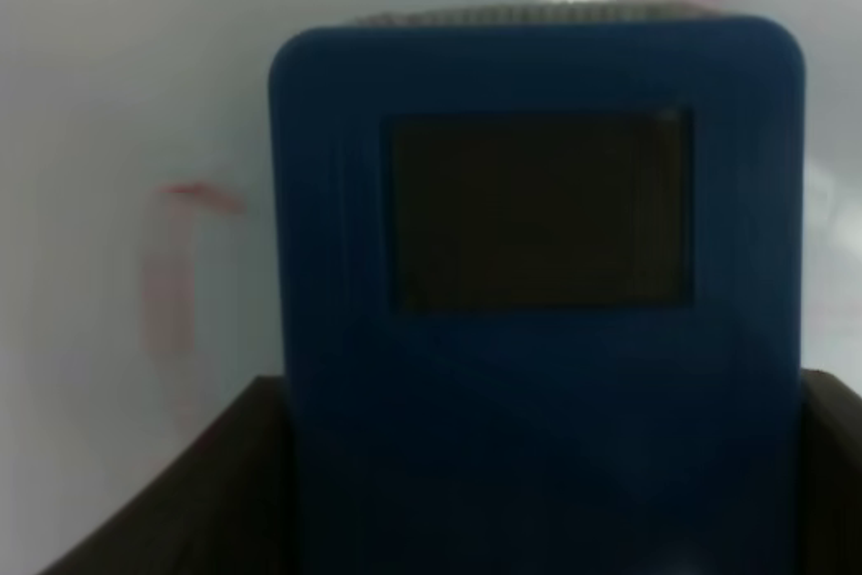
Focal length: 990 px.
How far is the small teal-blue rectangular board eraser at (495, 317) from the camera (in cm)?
9.8
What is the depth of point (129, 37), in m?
0.130
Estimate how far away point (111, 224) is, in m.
0.134
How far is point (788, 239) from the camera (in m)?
0.098
